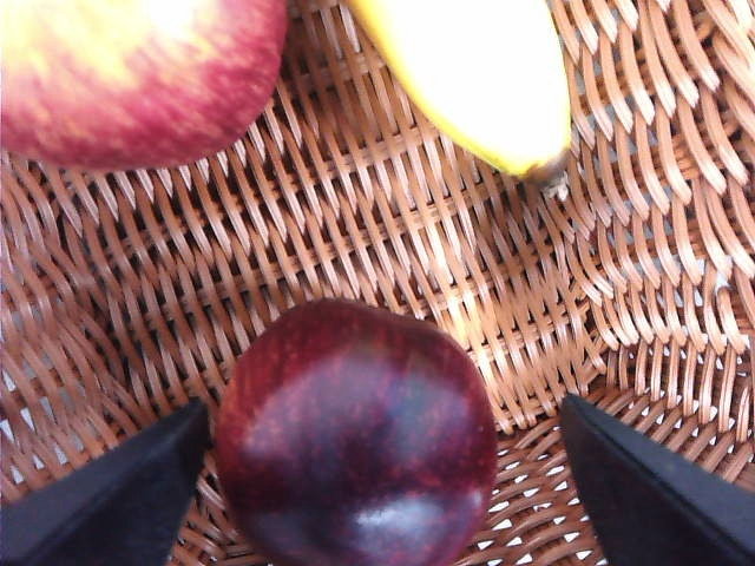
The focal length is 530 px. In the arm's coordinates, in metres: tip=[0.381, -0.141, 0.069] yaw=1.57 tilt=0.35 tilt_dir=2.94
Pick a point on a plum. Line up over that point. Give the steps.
Plum: pixel (355, 438)
Spot straight below the gripper: (390, 412)
Gap right in the image ≈ -0.008 m
Gap up in the image ≈ 0.003 m
Image right, in the arm's axes = (cos(yaw), sin(yaw)) = (cos(1.57), sin(1.57)) = (0.001, 1.000)
Image up, in the arm's axes = (-sin(yaw), cos(yaw)) = (-1.000, 0.001)
Move = gap right × image right + gap up × image up = -0.008 × (0.001, 1.000) + 0.003 × (-1.000, 0.001) = (-0.003, -0.008) m
Goal = tip + move = (0.381, -0.141) + (-0.003, -0.008) = (0.378, -0.149) m
Distance to move = √((-0.003)² + (-0.008)²) = 0.009 m
Lined up already (within 0.02 m)? 0.009 < 0.02, so yes
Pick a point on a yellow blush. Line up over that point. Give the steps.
Yellow blush: pixel (131, 77)
Spot straight below the gripper: (390, 412)
Gap right in the image ≈ -0.044 m
Gap up in the image ≈ 0.064 m
Image right, in the arm's axes = (cos(yaw), sin(yaw)) = (cos(1.57), sin(1.57)) = (0.001, 1.000)
Image up, in the arm's axes = (-sin(yaw), cos(yaw)) = (-1.000, 0.001)
Move = gap right × image right + gap up × image up = -0.044 × (0.001, 1.000) + 0.064 × (-1.000, 0.001) = (-0.064, -0.044) m
Goal = tip + move = (0.381, -0.141) + (-0.064, -0.044) = (0.317, -0.185) m
Distance to move = √((-0.064)² + (-0.044)²) = 0.078 m
Lined up already (within 0.02 m)? 0.078 ≥ 0.02, so no
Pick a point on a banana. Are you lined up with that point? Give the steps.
Banana: pixel (483, 71)
Spot straight below the gripper: (390, 412)
Gap right in the image ≈ 0.020 m
Gap up in the image ≈ 0.074 m
Image right, in the arm's axes = (cos(yaw), sin(yaw)) = (cos(1.57), sin(1.57)) = (0.001, 1.000)
Image up, in the arm's axes = (-sin(yaw), cos(yaw)) = (-1.000, 0.001)
Move = gap right × image right + gap up × image up = 0.020 × (0.001, 1.000) + 0.074 × (-1.000, 0.001) = (-0.074, 0.020) m
Goal = tip + move = (0.381, -0.141) + (-0.074, 0.020) = (0.307, -0.121) m
Distance to move = √((-0.074)² + 0.020²) = 0.077 m
Lined up (within 0.02 m)? 0.077 ≥ 0.02, so no
